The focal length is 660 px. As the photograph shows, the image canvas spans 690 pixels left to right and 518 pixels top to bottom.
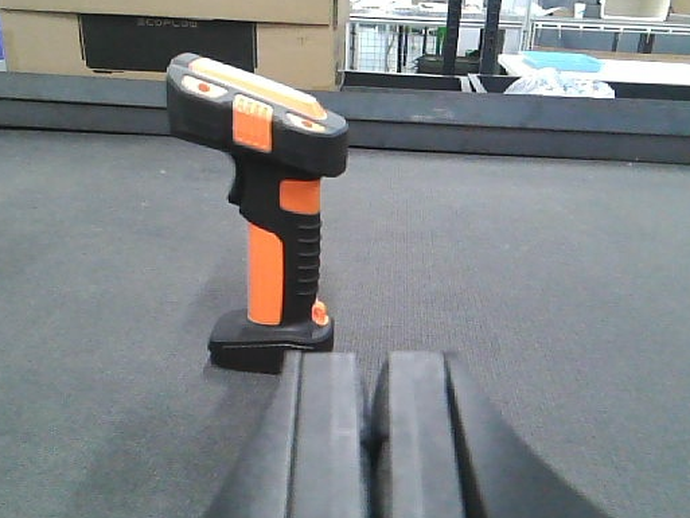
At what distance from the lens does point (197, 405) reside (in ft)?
1.28

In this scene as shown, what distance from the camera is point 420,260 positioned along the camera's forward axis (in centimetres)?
59.0

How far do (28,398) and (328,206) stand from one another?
38.5 centimetres

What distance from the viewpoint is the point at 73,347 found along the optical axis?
445 millimetres

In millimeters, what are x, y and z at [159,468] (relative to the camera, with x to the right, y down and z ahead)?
(-92, 104, 345)

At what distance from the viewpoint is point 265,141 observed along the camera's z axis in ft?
1.17

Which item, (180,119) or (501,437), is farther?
(180,119)

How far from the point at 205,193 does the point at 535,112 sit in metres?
0.47

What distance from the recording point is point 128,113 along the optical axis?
3.151 feet

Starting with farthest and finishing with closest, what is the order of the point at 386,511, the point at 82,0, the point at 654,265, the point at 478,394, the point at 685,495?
the point at 82,0
the point at 654,265
the point at 685,495
the point at 478,394
the point at 386,511

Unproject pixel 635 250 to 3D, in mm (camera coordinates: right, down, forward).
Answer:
(272, -8, 617)

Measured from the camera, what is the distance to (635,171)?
854 millimetres

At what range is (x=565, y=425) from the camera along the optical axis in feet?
1.25

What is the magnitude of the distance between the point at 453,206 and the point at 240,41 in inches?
16.84

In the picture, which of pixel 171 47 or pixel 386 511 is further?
pixel 171 47

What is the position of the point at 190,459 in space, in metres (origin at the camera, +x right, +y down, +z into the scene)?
(-0.078, 0.102, 0.352)

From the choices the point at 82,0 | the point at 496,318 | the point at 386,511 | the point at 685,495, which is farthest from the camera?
the point at 82,0

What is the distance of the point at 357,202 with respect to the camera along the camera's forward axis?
728 mm

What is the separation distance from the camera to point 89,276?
21.45 inches

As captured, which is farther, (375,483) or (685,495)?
(685,495)

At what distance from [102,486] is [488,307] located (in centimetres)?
29.5

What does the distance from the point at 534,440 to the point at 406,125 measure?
62.7 cm

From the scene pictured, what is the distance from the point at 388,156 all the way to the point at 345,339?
1.581ft
